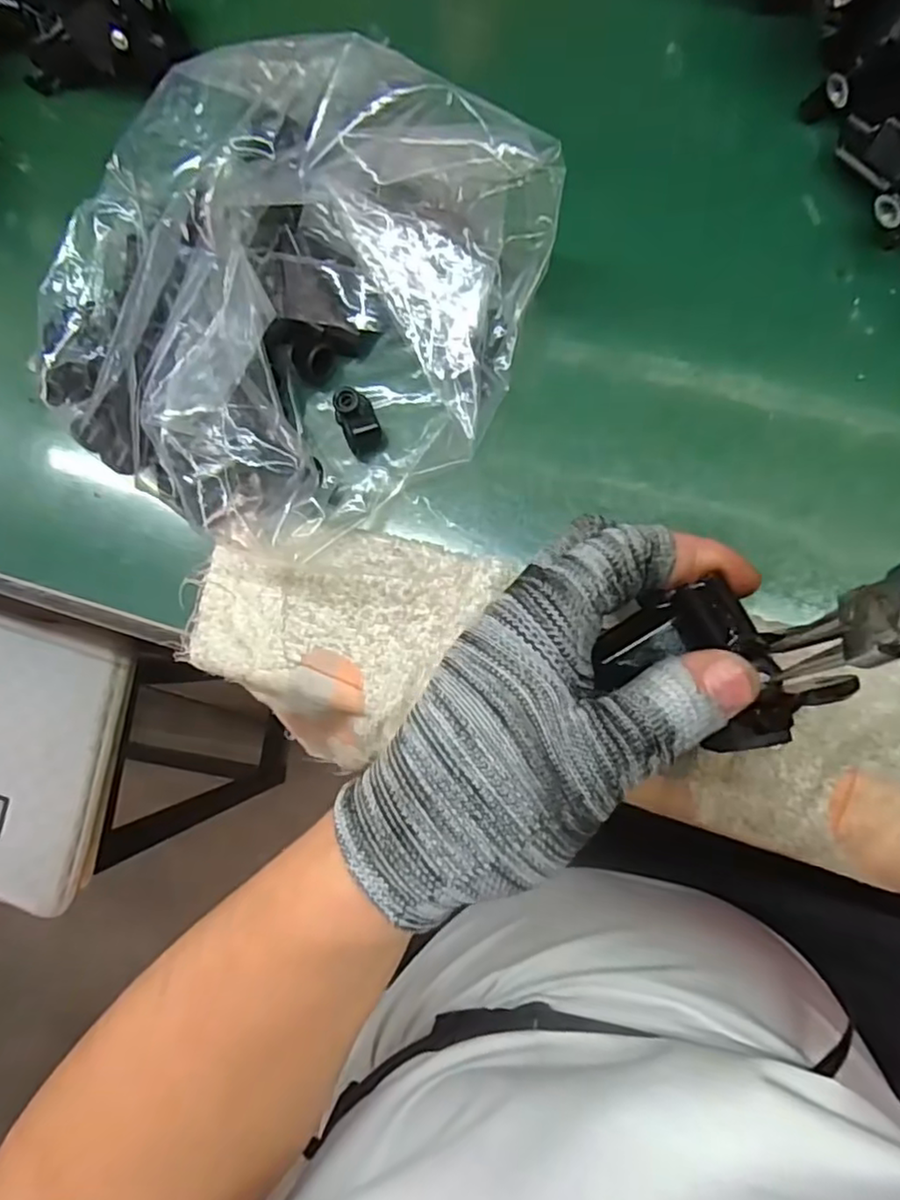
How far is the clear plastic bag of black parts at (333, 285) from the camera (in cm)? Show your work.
Opposite edges: (40, 285), (541, 282)
Real size ≈ 22.3 cm
Size in pixels = sqrt((541 - 40)^2 + (285 - 282)^2) = 501 px
Focal length ≈ 640 px
Depth = focal length * real size / size in pixels = 640 * 22.3 / 501 = 28.5 cm
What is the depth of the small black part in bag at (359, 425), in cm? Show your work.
Opposite edges: (342, 389), (375, 456)
Real size ≈ 3.6 cm
Size in pixels = sqrt((375 - 342)^2 + (456 - 389)^2) = 75 px
Depth = focal length * real size / size in pixels = 640 * 3.6 / 75 = 30.7 cm
